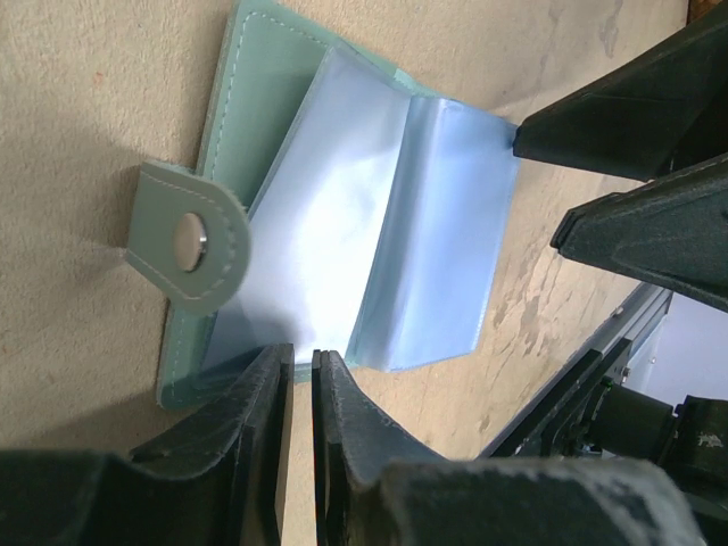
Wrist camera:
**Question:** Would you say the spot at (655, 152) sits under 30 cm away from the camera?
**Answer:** Yep.

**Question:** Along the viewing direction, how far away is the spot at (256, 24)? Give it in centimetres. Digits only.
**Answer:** 11.6

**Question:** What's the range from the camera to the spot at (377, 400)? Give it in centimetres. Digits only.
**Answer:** 21.2

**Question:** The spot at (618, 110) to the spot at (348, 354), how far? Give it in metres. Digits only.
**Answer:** 0.127

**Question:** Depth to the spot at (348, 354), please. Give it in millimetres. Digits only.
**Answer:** 175

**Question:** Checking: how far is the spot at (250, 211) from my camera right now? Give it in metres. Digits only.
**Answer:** 0.131

